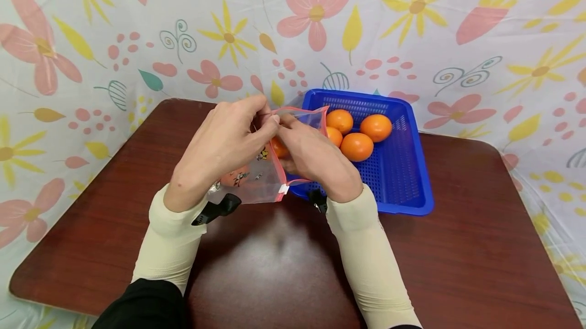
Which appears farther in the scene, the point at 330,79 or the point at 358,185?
the point at 330,79

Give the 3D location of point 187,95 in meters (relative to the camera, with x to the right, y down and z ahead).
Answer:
(-0.304, -0.241, 0.680)

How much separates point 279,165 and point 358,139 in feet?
0.98

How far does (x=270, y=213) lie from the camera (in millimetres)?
483

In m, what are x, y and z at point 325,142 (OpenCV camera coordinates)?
(0.058, -0.036, 0.311)

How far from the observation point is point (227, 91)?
63.2cm

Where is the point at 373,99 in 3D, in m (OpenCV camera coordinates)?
(0.230, -0.191, 0.567)

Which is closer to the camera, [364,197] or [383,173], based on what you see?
[364,197]

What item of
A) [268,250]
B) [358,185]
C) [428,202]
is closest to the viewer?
[358,185]

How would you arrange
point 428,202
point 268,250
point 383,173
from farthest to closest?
point 383,173 → point 268,250 → point 428,202

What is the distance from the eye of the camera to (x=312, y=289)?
15.45 inches

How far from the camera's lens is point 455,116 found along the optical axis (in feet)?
1.81

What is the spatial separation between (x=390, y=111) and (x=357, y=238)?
1.353 feet

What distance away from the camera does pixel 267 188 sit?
0.31m

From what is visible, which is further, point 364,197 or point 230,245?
point 230,245

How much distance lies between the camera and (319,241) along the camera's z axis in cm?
44.8

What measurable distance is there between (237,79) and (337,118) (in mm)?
291

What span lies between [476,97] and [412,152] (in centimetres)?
21.8

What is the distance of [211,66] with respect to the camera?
22.06 inches

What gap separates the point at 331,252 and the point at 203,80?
1.923ft

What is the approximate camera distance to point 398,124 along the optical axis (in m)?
0.55

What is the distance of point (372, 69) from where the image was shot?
0.50 metres

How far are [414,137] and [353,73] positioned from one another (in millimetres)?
218
